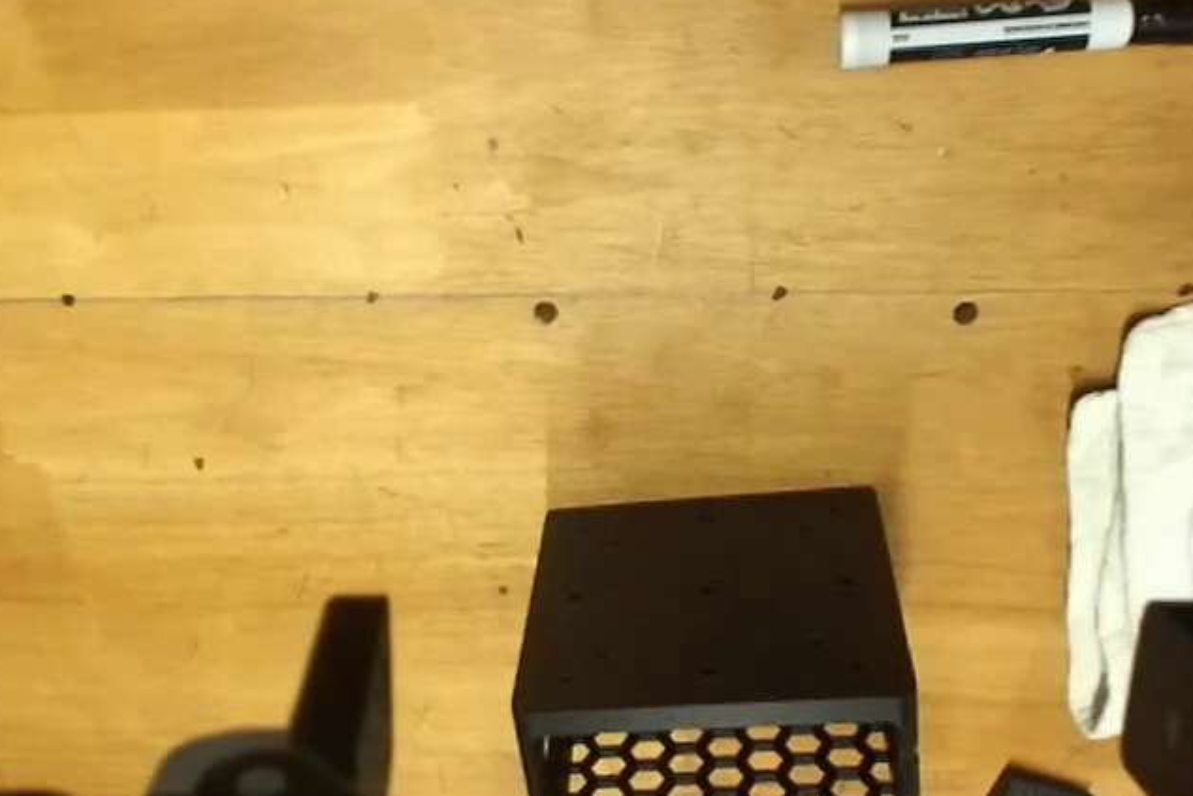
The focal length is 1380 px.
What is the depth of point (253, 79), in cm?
51.4
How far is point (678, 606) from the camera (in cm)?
50.7
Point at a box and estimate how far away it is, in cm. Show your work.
Position in the image: (714, 610)
Opposite edges: (513, 689), (912, 678)
Size in the image = sqrt((912 - 513)**2 + (689 - 678)**2) = 399 px
Actual size ~ 13.4 cm
Distance from the camera = focal length * actual size / size in the image = 1380 * 13.4 / 399 = 46.3 cm
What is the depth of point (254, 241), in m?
0.546
